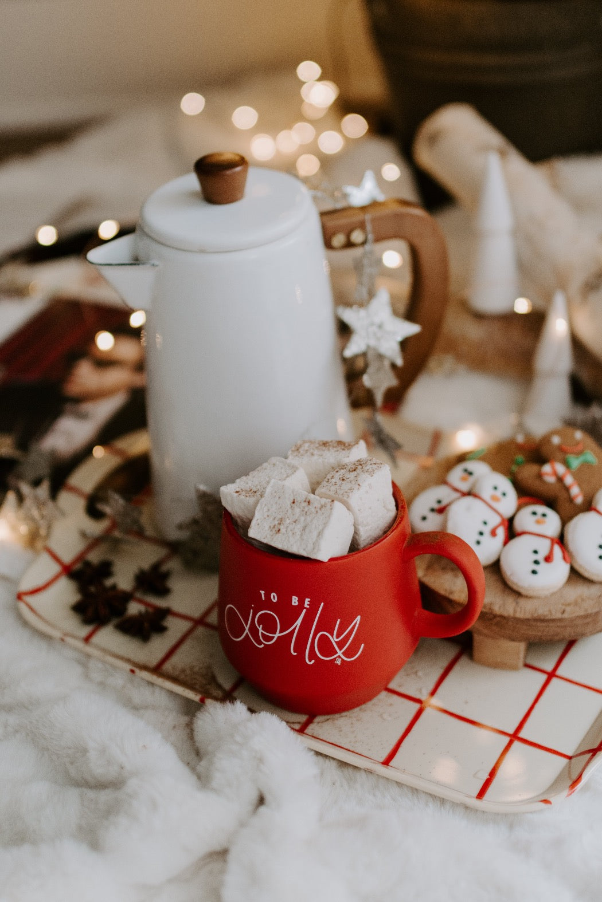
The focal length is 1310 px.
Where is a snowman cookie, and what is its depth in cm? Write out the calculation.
Location: (536, 553)
Opposite edges: (532, 594), (540, 504)
Size in the image = √((540 - 532)² + (594 - 504)²) = 90 px
True size ≈ 4.6 cm
Depth = focal length · true size / size in the image = 1310 · 4.6 / 90 = 67.0 cm
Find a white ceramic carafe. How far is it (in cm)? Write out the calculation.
Location: (247, 318)
Opposite edges: (160, 530), (304, 188)
Size in the image = √((304 - 160)² + (530 - 188)²) = 371 px
True size ≈ 19.7 cm
Depth = focal length · true size / size in the image = 1310 · 19.7 / 371 = 69.6 cm
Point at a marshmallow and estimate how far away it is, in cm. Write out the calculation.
Location: (301, 523)
Opposite edges: (255, 509), (351, 538)
Size in the image = √((351 - 255)² + (538 - 509)²) = 100 px
True size ≈ 4.7 cm
Depth = focal length · true size / size in the image = 1310 · 4.7 / 100 = 61.6 cm
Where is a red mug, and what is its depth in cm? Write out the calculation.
Location: (333, 614)
Opposite edges: (219, 638), (483, 582)
Size in the image = √((483 - 219)² + (638 - 582)²) = 270 px
True size ≈ 13.1 cm
Depth = focal length · true size / size in the image = 1310 · 13.1 / 270 = 63.6 cm
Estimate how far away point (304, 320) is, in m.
0.699
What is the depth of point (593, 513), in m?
0.691
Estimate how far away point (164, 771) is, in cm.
63.3
